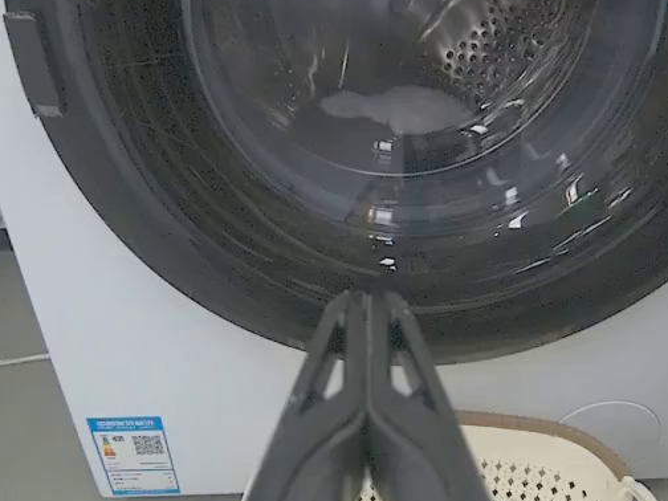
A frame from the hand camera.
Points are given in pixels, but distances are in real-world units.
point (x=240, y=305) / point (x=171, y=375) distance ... 13.2 cm
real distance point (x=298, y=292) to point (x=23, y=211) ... 21.2 cm
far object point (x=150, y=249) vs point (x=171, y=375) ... point (x=171, y=375)
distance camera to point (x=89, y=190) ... 44.9 cm
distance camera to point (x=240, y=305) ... 48.7 cm
